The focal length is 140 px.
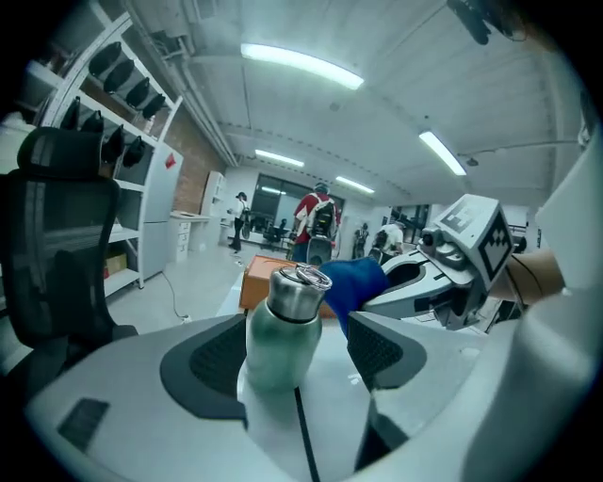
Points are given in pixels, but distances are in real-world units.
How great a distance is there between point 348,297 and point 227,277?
2.188 metres

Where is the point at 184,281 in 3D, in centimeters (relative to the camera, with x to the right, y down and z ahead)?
(-145.3, 48.6, 146.5)

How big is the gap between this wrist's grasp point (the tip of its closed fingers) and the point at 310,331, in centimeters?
3.0

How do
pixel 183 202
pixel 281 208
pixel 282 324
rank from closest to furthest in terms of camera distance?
pixel 282 324 < pixel 183 202 < pixel 281 208

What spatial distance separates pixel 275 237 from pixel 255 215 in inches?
39.76

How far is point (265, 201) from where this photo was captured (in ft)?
14.747

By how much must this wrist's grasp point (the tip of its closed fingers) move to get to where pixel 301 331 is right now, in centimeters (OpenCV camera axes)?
(-0.7, 2.6, 0.4)

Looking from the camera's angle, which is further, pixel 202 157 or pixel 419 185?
pixel 419 185

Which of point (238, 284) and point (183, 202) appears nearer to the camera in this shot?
point (238, 284)

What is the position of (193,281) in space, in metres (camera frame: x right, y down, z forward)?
(-1.349, 0.503, 1.526)

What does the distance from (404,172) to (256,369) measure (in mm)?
4058

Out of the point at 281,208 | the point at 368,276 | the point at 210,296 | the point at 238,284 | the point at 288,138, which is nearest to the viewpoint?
the point at 368,276

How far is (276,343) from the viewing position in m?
0.112

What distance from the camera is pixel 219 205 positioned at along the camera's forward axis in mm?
3714

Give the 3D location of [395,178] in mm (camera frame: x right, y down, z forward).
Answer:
(2495, -1688, 3178)

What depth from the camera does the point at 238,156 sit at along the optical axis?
4048 mm

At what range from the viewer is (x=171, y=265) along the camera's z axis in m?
1.644

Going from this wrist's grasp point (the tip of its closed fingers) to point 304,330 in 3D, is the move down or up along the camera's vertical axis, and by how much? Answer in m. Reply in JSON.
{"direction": "down", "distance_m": 0.026}

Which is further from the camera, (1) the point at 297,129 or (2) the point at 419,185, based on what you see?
(2) the point at 419,185

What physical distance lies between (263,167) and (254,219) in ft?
5.850

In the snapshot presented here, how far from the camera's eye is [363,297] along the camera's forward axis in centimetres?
15.0

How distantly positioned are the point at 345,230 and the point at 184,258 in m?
4.487

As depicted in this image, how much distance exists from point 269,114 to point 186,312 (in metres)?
3.252

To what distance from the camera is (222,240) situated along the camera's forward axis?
3.812m

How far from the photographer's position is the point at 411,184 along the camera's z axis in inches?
123.20

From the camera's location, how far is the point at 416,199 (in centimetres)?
373.6

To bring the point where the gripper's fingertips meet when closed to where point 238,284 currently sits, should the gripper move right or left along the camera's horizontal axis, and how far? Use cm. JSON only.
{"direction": "left", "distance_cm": 16.8}
